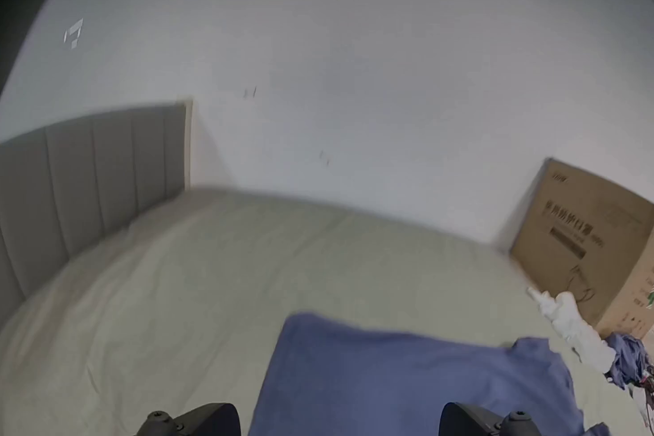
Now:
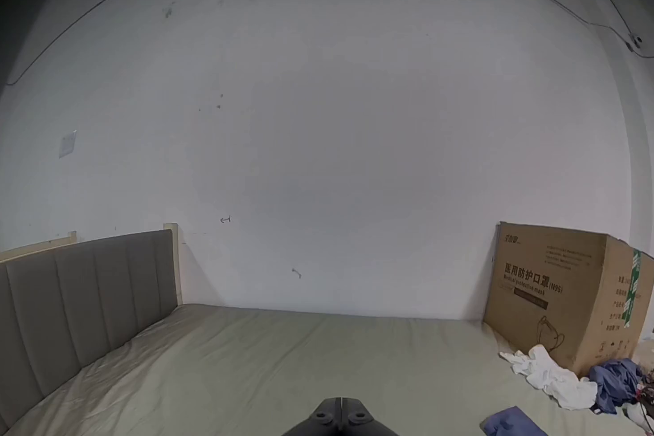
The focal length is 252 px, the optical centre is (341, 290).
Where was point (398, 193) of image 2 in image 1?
[452, 95]
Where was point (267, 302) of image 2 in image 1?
[286, 188]
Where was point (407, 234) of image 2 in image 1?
[453, 139]
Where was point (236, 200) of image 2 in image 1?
[263, 75]
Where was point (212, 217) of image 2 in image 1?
[233, 92]
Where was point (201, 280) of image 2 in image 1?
[213, 158]
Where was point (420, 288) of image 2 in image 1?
[455, 201]
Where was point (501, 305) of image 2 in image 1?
[533, 242]
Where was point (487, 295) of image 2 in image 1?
[519, 227]
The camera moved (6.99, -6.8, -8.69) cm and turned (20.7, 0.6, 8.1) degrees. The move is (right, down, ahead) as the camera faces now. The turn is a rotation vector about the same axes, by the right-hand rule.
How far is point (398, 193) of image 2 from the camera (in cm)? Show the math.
Match in image 1: (452, 95)
Lens distortion: too large to triangulate
Estimated depth ≈ 99.6 cm
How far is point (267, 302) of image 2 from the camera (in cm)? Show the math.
Match in image 1: (286, 188)
Lens distortion: too large to triangulate
Estimated depth ≈ 111.4 cm
